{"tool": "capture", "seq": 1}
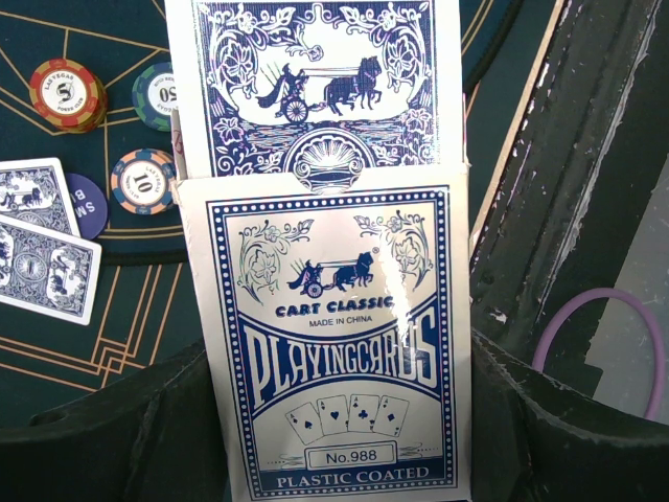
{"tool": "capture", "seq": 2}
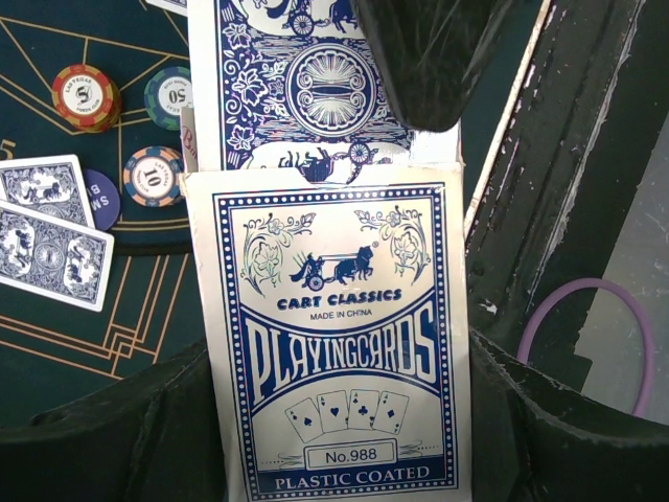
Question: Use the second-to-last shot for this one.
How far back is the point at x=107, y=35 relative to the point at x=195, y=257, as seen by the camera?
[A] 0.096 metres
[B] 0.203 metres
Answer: B

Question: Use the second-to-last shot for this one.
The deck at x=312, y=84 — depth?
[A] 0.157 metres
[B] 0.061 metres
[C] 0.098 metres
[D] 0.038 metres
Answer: C

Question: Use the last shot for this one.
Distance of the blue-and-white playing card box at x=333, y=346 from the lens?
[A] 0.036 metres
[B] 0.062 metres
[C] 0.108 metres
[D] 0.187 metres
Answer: C

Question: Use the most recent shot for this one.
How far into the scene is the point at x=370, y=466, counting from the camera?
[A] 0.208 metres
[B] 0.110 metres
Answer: B

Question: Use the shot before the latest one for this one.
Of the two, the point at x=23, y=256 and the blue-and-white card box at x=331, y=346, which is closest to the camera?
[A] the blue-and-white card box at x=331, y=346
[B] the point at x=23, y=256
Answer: A

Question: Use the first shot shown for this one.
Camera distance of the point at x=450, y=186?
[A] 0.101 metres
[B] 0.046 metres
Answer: A

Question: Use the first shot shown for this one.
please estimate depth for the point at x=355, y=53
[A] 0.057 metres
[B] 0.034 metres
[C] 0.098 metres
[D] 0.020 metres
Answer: C

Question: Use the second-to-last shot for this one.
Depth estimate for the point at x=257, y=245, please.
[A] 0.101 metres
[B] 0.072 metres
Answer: A

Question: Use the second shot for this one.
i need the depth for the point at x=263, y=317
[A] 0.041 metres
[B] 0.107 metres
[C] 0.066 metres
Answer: B

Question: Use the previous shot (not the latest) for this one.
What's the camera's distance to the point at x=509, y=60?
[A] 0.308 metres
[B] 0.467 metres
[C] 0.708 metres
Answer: A

